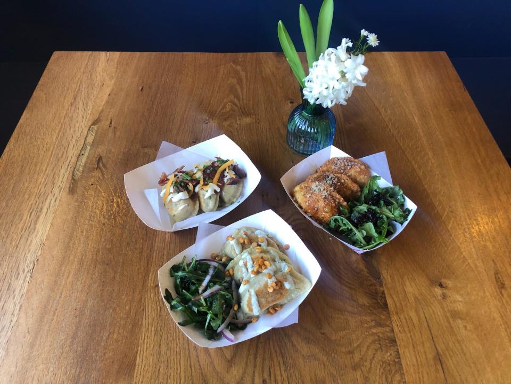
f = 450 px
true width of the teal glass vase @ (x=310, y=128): 80 mm.
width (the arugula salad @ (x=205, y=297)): 81 mm.
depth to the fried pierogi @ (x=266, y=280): 512 mm.
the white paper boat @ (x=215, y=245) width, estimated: 134 mm.
